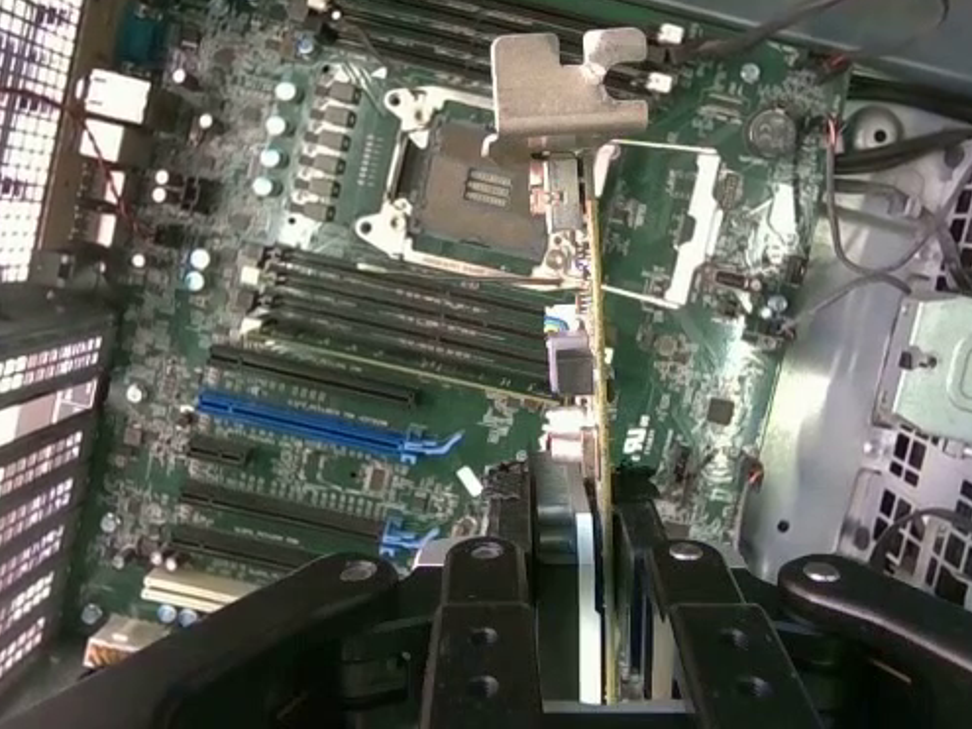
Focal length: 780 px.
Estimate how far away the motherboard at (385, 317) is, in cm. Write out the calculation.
Real span: about 28.6 cm
Opposite edges: (121, 259), (769, 403)
Span in pixels = sqrt((769 - 121)^2 + (403 - 259)^2) = 664 px
Distance from the camera = focal length * real span / span in pixels = 780 * 28.6 / 664 = 33.6 cm
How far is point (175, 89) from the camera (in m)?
0.327
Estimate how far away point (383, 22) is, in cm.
32.7
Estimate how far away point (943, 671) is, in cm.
8.6
